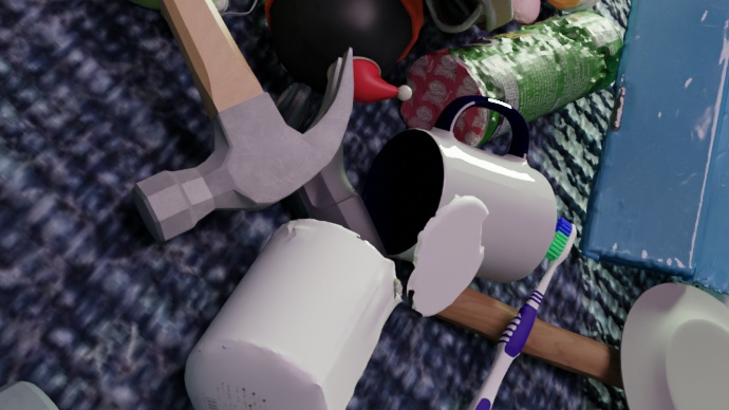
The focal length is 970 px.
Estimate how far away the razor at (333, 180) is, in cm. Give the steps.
Opposite edges: (303, 83), (360, 237)
True span parallel to the image plane ≈ 9.6 cm
Span in pixels = √((360 - 303)² + (237 - 83)²) = 164 px
Depth = focal length · true span / span in pixels = 970 · 9.6 / 164 = 56.8 cm
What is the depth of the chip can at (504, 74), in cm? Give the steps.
Opposite edges: (401, 111), (623, 44)
True span parallel to the image plane ≈ 17.5 cm
Span in pixels = √((623 - 401)² + (111 - 44)²) = 232 px
Depth = focal length · true span / span in pixels = 970 · 17.5 / 232 = 73.2 cm
